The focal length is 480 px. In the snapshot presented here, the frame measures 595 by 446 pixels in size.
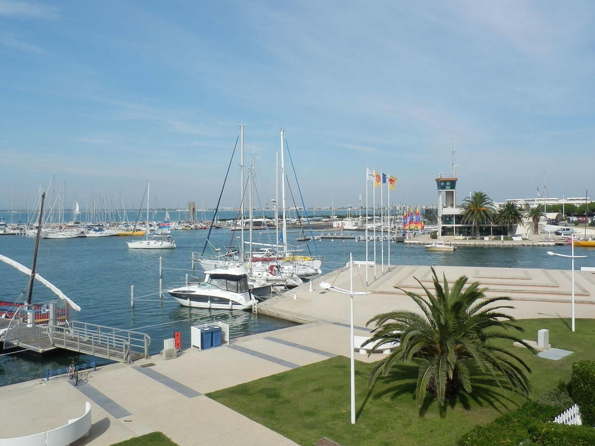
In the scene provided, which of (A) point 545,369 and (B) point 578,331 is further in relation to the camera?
(B) point 578,331

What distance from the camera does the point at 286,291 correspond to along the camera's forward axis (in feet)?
130

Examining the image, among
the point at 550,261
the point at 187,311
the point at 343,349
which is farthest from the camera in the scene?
the point at 550,261

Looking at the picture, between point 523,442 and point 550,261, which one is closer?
point 523,442

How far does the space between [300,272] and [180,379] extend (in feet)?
104

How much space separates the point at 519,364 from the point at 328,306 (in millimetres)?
14621

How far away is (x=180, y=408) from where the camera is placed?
47.3ft

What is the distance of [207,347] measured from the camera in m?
21.1

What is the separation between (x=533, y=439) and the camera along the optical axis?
9.84 m

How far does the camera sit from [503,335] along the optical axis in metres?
13.6

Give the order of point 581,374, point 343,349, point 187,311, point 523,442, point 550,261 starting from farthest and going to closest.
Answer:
1. point 550,261
2. point 187,311
3. point 343,349
4. point 581,374
5. point 523,442

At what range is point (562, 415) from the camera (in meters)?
12.1

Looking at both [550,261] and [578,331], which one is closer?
[578,331]

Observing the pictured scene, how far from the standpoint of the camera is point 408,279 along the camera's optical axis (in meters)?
41.9

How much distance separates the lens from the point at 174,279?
52573mm

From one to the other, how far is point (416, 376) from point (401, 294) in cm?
1893

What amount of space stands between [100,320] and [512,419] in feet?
94.5

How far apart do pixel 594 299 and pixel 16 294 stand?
4715 centimetres

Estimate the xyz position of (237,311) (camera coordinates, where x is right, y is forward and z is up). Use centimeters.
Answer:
(-428, 3480, -635)

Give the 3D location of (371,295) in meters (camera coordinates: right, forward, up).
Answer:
(5.32, 34.68, -5.22)

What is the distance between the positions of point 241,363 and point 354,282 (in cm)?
2160

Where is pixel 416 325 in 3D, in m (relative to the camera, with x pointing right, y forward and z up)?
(3.34, 13.59, -2.90)

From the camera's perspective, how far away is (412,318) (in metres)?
13.9
